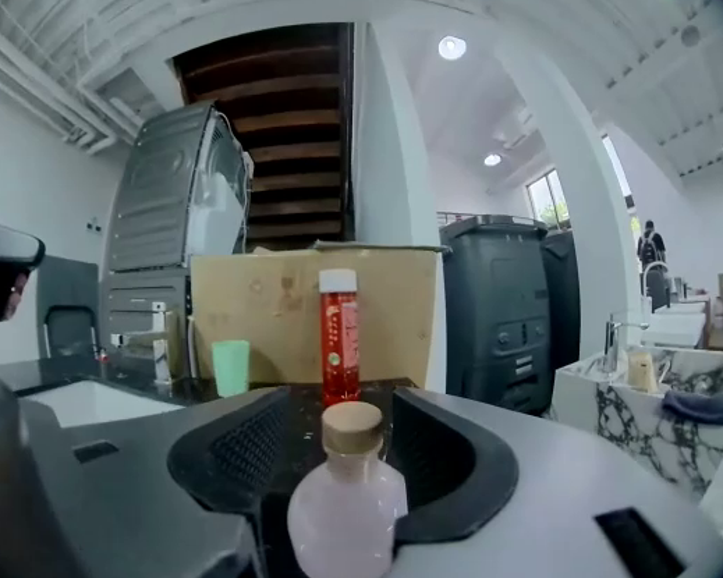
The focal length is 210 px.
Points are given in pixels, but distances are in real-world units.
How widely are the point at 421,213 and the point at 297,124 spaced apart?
1.402 metres

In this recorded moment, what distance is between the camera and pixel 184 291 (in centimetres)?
60.7

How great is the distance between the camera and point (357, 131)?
5.396 ft

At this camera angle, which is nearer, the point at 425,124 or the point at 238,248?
the point at 238,248

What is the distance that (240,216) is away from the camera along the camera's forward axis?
37.65 inches

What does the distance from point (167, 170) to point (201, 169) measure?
15.9 centimetres

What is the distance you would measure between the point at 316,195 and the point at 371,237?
0.960 meters

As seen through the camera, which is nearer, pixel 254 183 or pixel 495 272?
pixel 495 272

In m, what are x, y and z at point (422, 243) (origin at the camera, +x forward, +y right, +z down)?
(0.652, 0.196, -0.145)

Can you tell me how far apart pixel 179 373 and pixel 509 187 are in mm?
7936

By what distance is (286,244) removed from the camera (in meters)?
2.327

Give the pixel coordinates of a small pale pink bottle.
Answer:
[348,513]

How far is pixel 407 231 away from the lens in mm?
693

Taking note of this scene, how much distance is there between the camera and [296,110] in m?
1.318

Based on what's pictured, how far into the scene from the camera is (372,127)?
1.080 meters

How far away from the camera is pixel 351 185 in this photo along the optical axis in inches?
84.55

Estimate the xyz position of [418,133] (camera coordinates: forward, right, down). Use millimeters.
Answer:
(684, 228, -594)

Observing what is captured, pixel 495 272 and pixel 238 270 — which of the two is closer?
pixel 238 270
